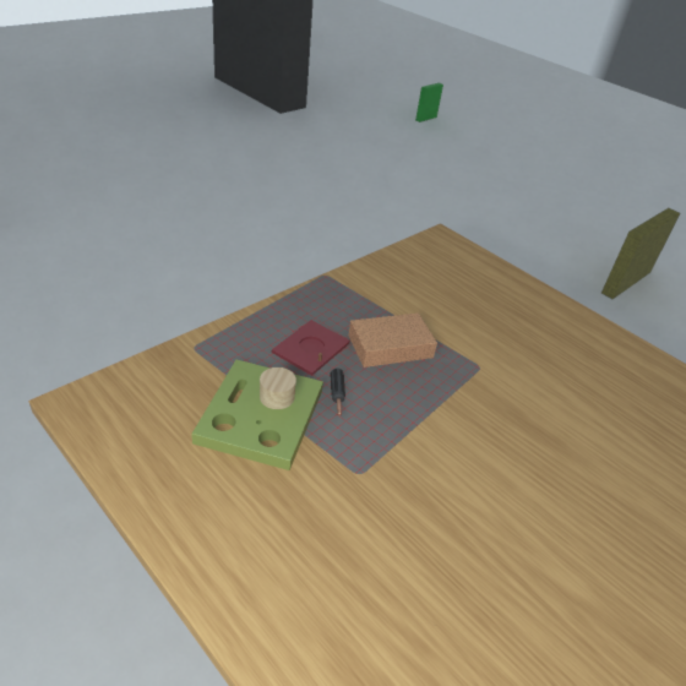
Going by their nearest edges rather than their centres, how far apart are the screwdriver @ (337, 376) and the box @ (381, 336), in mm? 46 mm
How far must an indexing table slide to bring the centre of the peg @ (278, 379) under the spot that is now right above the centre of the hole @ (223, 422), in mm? 95 mm
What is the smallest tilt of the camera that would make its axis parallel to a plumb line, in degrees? 50°
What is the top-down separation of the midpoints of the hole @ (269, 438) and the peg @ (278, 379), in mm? 85 mm
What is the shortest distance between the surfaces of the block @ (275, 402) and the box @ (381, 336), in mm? 95 mm
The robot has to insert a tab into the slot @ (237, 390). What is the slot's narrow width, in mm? 14 mm
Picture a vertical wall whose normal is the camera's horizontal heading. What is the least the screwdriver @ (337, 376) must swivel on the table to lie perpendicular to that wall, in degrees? 8°
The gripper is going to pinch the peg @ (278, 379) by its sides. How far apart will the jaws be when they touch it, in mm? 54 mm
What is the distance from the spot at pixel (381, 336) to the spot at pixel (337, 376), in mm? 121 mm
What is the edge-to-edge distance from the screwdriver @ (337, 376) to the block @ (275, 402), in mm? 13 mm
